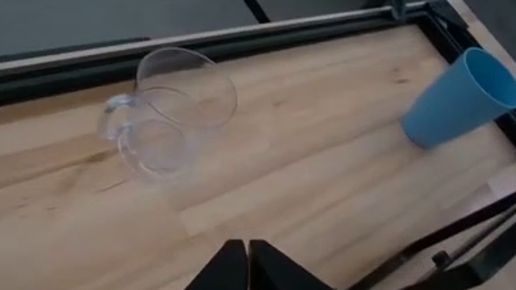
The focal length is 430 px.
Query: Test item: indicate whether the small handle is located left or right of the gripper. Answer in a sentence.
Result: I'm going with left.
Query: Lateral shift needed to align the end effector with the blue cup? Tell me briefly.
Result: Just about 25.8 cm right.
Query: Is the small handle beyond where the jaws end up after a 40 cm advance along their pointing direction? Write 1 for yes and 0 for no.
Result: 0
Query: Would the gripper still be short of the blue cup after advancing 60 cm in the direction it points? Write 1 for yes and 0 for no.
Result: 0
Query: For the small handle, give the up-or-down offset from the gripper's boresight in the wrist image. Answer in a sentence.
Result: That's 1.7 cm up, gripper frame.
